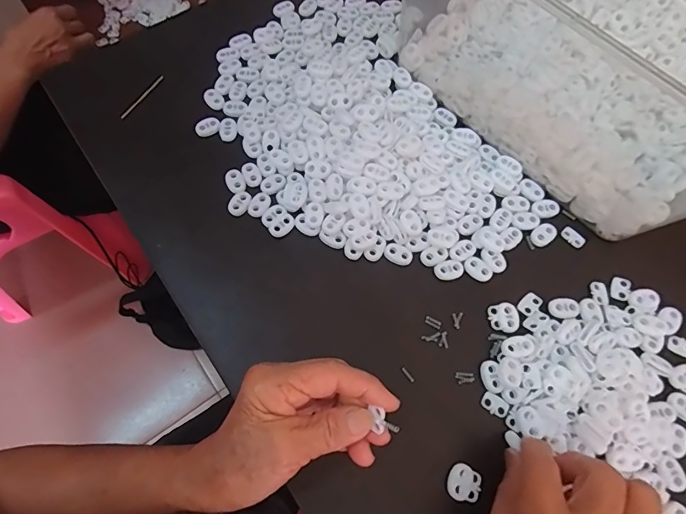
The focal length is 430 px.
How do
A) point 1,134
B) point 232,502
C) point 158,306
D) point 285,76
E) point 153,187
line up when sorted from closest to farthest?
1. point 232,502
2. point 153,187
3. point 285,76
4. point 1,134
5. point 158,306

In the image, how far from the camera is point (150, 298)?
994 mm

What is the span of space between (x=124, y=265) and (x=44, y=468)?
0.800 m

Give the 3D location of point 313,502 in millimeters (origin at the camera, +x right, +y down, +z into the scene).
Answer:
(-20, 164, 287)

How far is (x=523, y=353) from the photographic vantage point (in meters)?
0.325

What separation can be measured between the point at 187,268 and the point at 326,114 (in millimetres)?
180

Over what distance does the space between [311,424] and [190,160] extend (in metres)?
0.248

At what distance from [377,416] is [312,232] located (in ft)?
0.501

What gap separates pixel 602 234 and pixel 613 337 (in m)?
0.086

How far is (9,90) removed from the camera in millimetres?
577

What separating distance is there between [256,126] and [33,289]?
97.0cm

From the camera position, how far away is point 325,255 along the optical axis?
34.6cm

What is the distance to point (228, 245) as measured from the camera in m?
0.341

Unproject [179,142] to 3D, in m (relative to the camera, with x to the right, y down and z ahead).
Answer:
(-0.150, -0.105, 0.379)

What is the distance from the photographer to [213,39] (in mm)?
404

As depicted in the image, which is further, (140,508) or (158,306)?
(158,306)

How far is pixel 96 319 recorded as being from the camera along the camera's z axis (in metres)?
1.130

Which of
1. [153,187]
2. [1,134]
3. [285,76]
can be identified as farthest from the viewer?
[1,134]

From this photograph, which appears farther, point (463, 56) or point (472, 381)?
point (463, 56)

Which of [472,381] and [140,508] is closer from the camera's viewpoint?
[140,508]

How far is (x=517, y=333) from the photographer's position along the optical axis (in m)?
0.336

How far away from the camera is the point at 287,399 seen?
0.238 meters

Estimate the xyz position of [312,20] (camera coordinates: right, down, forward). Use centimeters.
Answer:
(-3.2, -23.8, 43.0)
